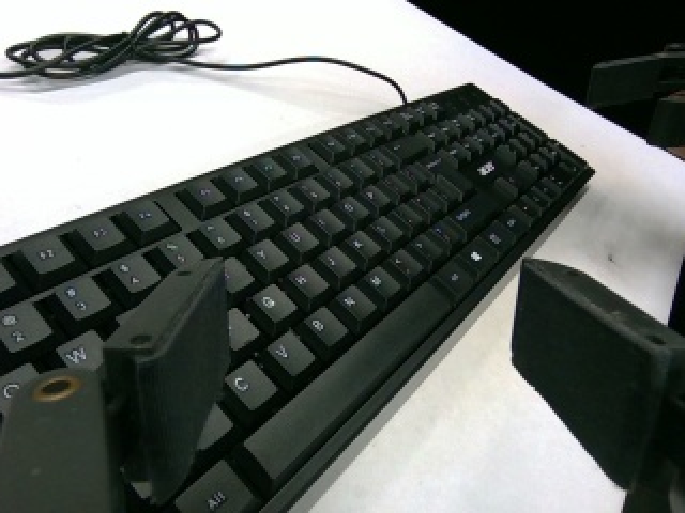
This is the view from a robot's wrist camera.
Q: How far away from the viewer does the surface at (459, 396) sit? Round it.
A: About 20 centimetres.
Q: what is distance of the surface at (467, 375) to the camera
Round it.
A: 21 centimetres from the camera.
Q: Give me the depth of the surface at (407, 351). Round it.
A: Close to 18 centimetres.
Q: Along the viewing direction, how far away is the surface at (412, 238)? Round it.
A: 23 centimetres from the camera.
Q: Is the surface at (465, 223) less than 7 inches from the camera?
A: no
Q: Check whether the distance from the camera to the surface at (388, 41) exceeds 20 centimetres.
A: yes
